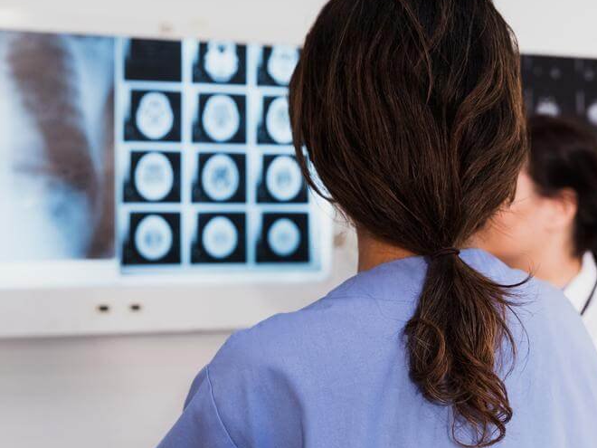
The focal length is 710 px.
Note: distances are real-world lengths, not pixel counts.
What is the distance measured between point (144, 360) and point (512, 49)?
0.93m

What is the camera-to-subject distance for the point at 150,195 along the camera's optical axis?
1.27m

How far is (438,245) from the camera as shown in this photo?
0.60 meters

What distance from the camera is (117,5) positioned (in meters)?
1.29

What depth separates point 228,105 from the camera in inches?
51.3

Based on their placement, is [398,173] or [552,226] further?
[552,226]

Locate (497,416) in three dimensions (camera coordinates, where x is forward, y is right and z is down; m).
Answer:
(0.57, 0.16, 0.15)

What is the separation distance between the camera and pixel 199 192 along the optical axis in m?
1.29

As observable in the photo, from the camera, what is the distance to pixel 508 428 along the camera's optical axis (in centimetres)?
58

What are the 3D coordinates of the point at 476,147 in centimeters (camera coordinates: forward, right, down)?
(59, 15, -6)

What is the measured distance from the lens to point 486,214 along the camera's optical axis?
2.06ft

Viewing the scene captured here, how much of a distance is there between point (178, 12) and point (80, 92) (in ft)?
0.77

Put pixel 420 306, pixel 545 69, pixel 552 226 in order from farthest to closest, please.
1. pixel 545 69
2. pixel 552 226
3. pixel 420 306

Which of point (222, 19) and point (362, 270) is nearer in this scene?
point (362, 270)

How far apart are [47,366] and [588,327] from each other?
2.96 feet

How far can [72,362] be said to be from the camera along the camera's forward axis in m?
1.28

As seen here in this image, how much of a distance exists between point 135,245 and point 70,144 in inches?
8.0

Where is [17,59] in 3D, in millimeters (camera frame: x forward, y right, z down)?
(1224, -471, -277)

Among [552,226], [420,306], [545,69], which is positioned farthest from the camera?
[545,69]

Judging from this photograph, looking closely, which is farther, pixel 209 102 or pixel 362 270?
pixel 209 102

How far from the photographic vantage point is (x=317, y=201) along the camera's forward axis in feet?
4.32

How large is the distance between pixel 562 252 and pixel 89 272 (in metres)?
0.82

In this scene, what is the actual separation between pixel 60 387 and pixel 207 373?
2.70 feet
